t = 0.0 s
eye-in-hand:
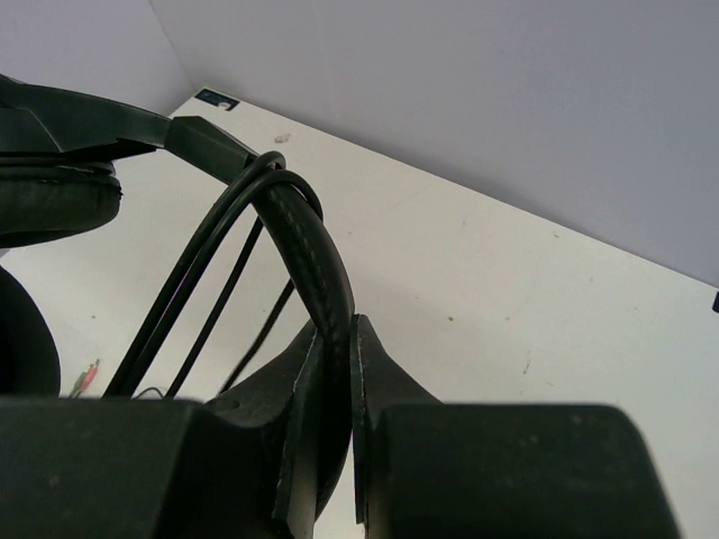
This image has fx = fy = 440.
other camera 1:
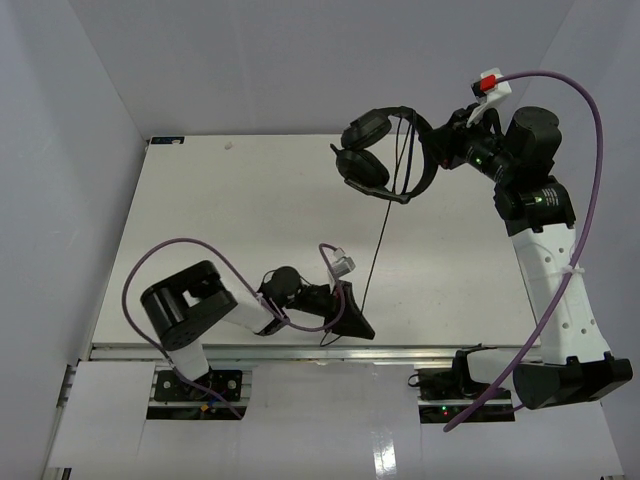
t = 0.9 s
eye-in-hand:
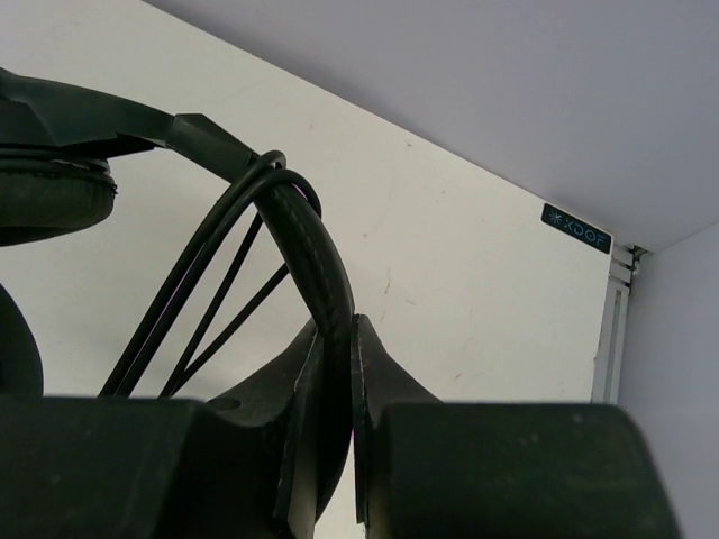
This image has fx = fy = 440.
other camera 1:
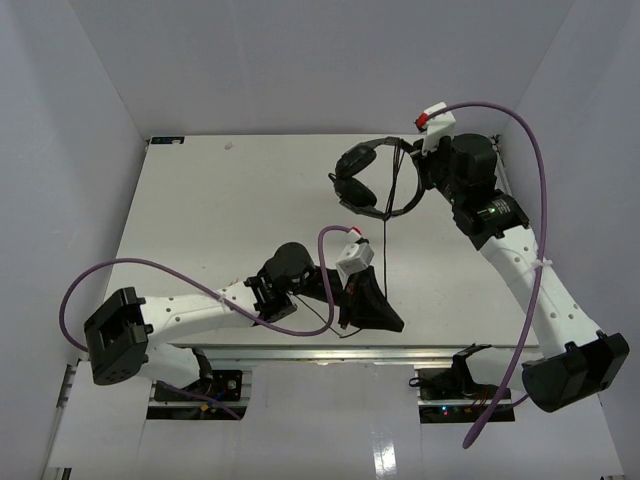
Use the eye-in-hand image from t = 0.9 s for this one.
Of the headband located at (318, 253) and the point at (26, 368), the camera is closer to the headband located at (318, 253).
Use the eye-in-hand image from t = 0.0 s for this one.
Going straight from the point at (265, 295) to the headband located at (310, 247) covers 21 in.
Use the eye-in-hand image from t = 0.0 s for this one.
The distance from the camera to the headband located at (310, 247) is 5 in.
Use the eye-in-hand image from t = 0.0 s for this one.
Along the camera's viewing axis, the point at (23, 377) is 6 in out.
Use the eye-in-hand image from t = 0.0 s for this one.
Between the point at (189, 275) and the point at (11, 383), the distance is 4 in.
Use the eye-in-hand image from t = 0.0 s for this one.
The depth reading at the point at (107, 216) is 6 in.
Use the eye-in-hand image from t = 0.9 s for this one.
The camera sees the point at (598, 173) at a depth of 22 in.
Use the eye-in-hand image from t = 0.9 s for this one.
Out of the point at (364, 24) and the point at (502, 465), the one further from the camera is the point at (364, 24).
